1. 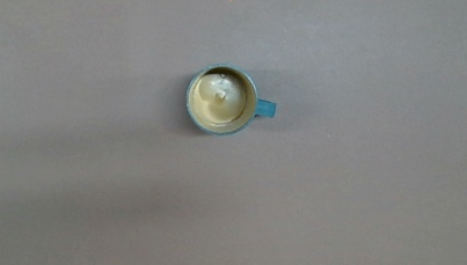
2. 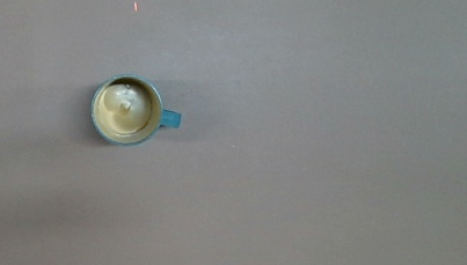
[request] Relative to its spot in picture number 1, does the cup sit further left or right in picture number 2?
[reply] left
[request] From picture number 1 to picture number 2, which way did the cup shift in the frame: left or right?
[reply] left
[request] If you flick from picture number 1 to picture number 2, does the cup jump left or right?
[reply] left
